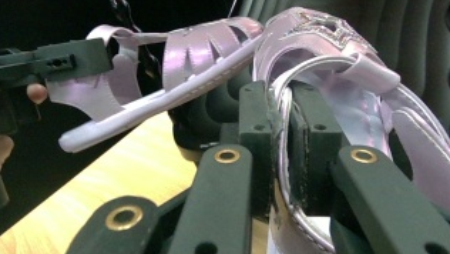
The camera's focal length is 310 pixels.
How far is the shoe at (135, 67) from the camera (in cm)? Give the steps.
Real span ≈ 14.0 cm
Endpoints: (62, 102), (241, 17)
Apparent span = sqrt((241 - 62)^2 + (102 - 17)^2) = 198 px
Distance = focal length * real span / apparent span = 310 * 14.0 / 198 = 21.9 cm
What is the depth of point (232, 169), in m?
0.065
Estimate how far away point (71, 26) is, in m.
1.021
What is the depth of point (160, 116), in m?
0.579
